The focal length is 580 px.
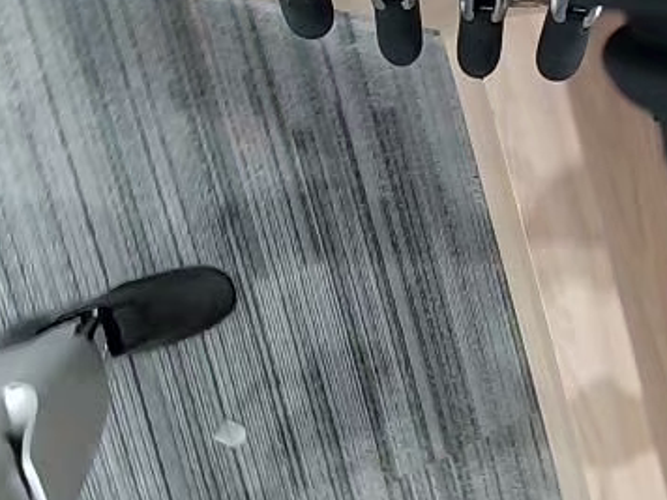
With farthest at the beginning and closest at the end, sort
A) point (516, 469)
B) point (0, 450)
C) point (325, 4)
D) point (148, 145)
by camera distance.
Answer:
point (516, 469) > point (148, 145) > point (0, 450) > point (325, 4)

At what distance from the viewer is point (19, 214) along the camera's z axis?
0.55m

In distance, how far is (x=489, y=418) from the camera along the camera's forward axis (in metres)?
0.67

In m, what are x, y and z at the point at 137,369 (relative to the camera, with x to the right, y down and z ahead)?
(-0.170, 0.106, 0.573)

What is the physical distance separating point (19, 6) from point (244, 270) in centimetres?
29.7

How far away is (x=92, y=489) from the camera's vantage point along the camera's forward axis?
1.856 feet

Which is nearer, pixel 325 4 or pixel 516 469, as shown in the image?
pixel 325 4

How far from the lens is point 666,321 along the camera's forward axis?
65.7cm

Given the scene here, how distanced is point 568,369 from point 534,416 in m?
0.10

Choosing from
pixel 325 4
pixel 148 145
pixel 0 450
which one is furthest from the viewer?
pixel 148 145

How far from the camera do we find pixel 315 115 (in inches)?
24.06

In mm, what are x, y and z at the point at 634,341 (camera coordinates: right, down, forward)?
(352, 110, 646)

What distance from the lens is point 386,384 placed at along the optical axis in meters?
0.64

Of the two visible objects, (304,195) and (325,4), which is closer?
(325,4)

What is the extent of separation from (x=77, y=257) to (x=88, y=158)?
8.8 centimetres

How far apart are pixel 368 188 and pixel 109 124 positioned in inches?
9.76

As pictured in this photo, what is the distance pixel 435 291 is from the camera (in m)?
0.65

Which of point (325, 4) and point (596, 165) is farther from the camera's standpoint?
point (596, 165)

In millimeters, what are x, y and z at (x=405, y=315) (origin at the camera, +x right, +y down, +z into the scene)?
(80, 72, 641)

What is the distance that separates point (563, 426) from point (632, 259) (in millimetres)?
210

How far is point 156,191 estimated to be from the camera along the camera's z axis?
573mm

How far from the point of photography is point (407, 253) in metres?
0.64

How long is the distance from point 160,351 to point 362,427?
215mm
